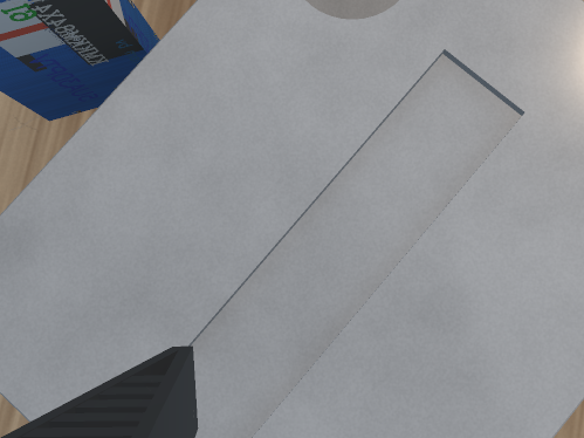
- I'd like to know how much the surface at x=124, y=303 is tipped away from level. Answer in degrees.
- 0°
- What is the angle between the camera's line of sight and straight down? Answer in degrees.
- 8°
